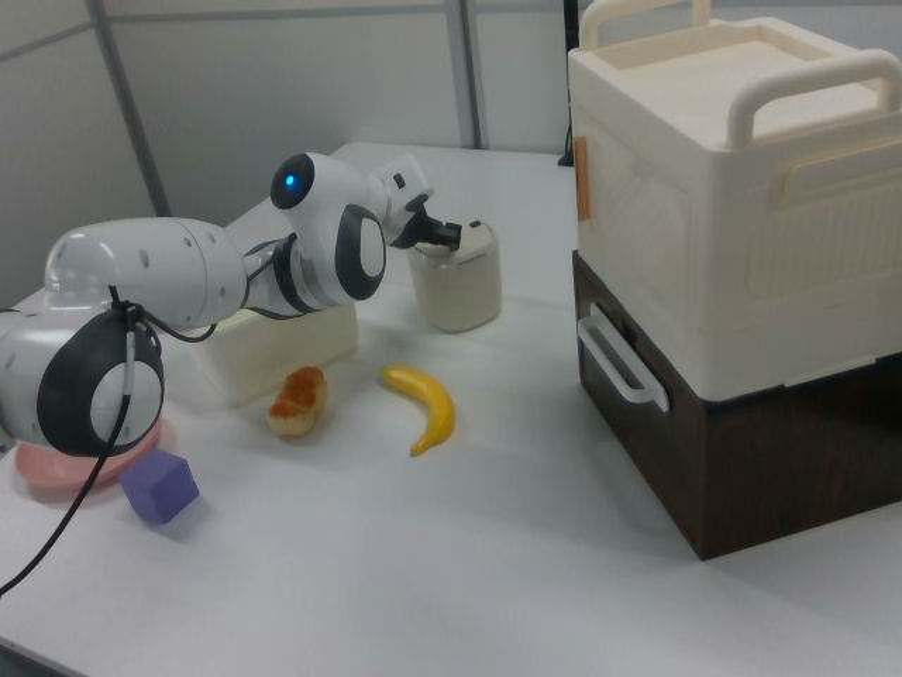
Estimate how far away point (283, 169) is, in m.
1.00
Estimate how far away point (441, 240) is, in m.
1.23
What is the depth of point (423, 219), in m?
1.15
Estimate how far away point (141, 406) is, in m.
0.68
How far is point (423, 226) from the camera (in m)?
1.15
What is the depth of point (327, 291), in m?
1.00
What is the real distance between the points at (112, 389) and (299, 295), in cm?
38.5
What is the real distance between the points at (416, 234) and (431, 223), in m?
0.03
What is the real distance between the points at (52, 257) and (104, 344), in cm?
12.4
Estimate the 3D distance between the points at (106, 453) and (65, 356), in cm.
8.4
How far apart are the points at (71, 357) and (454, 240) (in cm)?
62.3
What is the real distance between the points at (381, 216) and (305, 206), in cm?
12.4
